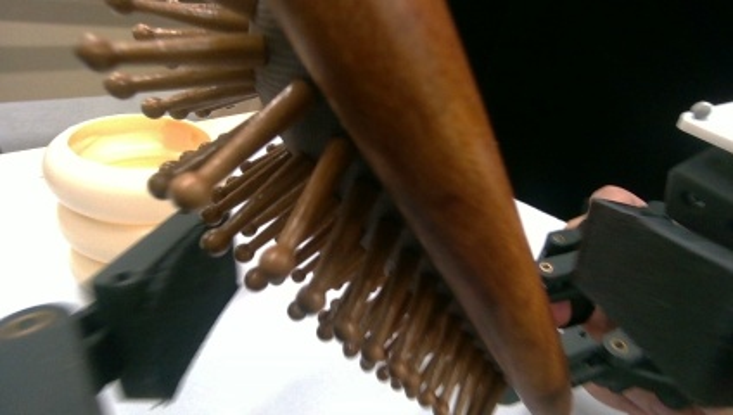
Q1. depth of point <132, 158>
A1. 253mm.

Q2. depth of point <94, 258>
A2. 222mm.

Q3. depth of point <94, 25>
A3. 1206mm.

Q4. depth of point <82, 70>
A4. 1238mm.

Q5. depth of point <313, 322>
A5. 263mm.

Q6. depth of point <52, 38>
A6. 1154mm.

